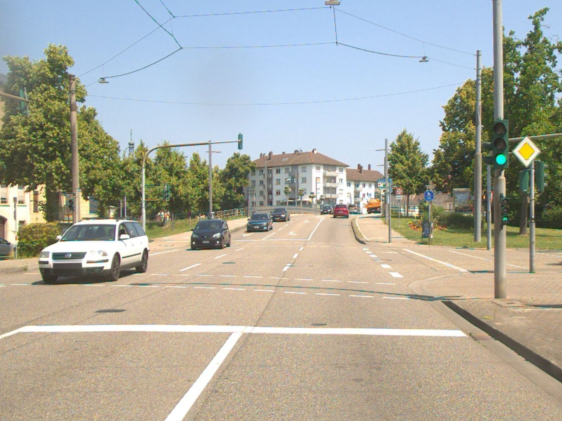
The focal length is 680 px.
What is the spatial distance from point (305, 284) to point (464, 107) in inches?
2590

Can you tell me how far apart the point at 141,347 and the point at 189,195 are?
55.0 metres

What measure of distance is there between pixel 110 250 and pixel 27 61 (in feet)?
92.8

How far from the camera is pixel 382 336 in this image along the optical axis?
350 inches

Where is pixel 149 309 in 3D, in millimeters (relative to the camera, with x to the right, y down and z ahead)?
(-2160, 1555, 11394)

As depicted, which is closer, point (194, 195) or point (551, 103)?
point (551, 103)

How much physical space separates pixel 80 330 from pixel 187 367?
296 centimetres

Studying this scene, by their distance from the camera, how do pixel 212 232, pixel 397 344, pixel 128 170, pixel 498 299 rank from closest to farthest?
pixel 397 344 → pixel 498 299 → pixel 212 232 → pixel 128 170

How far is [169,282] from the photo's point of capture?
16219mm

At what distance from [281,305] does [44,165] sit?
31.9 m

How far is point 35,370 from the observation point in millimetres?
6921

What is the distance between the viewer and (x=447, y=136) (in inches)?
2840

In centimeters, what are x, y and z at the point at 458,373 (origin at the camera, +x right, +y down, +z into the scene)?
(178, 156, 668)

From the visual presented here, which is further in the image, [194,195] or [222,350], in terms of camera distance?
[194,195]

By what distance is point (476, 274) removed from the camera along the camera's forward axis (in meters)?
18.9

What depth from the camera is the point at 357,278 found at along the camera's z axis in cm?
1741

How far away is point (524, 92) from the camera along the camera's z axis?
49.8 metres

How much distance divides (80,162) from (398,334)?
3448 cm

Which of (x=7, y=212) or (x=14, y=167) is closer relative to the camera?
(x=14, y=167)

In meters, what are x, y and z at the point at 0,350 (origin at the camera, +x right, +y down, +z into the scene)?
(-3.23, 1.54, 8.08)

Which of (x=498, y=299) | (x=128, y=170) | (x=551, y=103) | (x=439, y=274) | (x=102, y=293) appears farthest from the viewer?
(x=551, y=103)

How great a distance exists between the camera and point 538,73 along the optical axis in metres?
51.2

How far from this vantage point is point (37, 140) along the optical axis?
40247 mm
